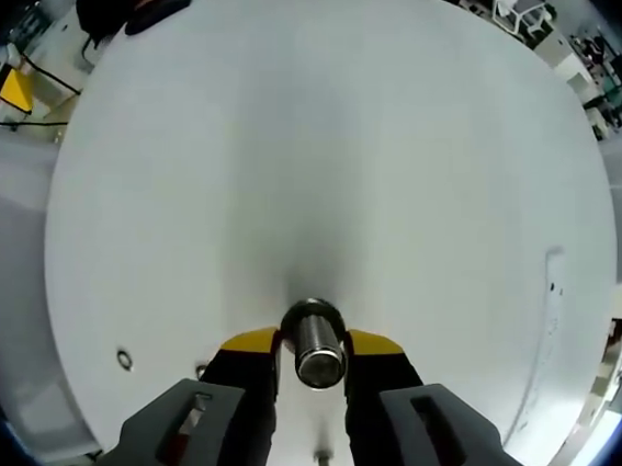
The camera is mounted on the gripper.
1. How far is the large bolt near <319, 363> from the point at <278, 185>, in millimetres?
I get 108 mm.
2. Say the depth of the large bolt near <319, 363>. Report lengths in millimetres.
About 72 mm.
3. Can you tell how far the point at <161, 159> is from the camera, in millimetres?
The point at <161, 159> sits about 145 mm away.
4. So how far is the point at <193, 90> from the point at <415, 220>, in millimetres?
Best guess: 204 mm.
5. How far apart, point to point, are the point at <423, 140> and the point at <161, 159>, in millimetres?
It comes to 201 mm.
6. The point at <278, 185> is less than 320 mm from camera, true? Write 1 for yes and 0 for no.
1
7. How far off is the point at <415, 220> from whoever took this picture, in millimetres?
About 147 mm from the camera.
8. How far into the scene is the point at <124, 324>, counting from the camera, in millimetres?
Depth: 129 mm.
